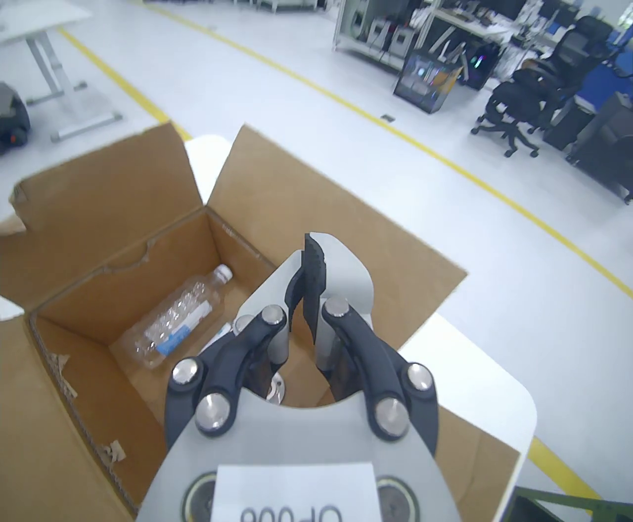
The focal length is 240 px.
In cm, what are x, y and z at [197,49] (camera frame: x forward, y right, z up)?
(243.9, -115.4, 221.6)

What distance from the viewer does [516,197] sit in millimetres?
1745

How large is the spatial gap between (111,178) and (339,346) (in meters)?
0.271

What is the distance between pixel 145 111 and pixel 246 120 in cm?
74.4

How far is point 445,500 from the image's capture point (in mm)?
43

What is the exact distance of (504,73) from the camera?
308.0 cm

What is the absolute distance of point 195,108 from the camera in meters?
1.823

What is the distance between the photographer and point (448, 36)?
2.104m

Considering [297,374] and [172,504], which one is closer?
[172,504]

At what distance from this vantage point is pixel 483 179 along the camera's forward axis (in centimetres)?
181.5

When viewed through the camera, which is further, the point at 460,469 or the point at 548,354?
the point at 548,354

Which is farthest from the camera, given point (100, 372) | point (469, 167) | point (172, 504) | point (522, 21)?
point (522, 21)

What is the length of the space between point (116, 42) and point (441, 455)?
155.47 inches

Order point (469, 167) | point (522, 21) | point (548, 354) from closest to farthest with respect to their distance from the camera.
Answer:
point (548, 354) → point (469, 167) → point (522, 21)

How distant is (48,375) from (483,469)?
37.8 centimetres

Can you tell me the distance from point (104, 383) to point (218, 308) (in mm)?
174

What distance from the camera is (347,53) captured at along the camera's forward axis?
296.8 cm

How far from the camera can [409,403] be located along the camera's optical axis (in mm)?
63

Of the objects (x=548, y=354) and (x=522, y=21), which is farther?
(x=522, y=21)

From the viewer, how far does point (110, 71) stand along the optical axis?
2001mm

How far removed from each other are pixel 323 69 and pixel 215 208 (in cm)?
299.8

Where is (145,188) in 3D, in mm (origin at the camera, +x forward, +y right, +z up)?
(261, -176, 73)

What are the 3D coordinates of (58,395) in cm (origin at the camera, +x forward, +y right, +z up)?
(19.7, -22.0, -12.7)
